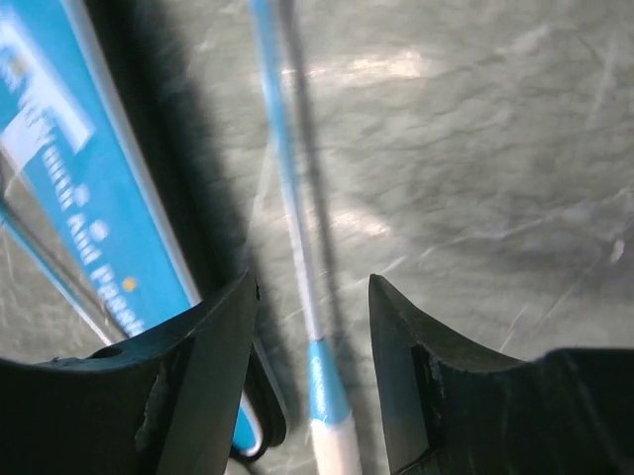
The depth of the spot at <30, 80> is 9.2 in.
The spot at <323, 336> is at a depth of 8.4 in.
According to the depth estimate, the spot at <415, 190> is 6.8 in from the camera.
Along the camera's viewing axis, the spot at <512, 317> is 6.7 in out.
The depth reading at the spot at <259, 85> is 7.6 in.
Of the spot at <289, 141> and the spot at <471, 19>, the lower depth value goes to the spot at <471, 19>.
